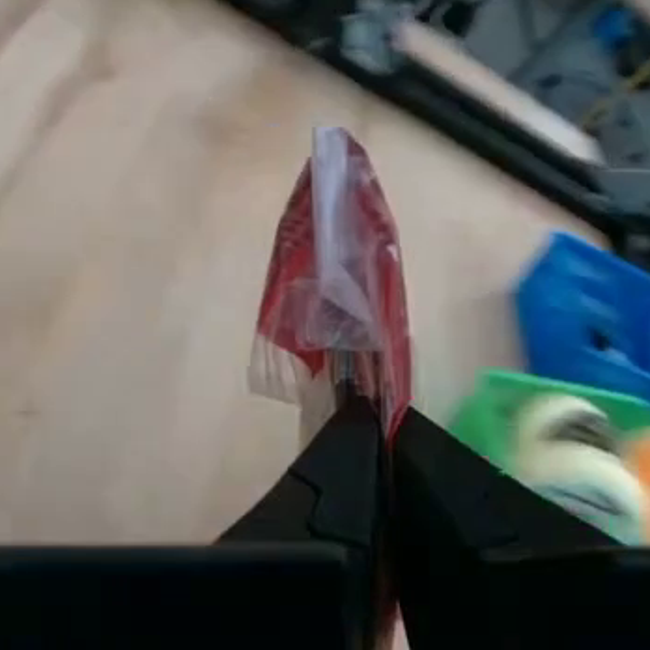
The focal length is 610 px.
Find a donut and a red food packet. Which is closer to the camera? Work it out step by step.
Donut: at (574, 473), depth ≈ 29.0 cm
Red food packet: at (333, 324), depth ≈ 10.8 cm
Compare the depths: 10.8 < 29.0
Closer: red food packet
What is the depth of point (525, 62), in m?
2.401
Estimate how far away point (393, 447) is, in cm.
8.7
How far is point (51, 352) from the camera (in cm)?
27.1
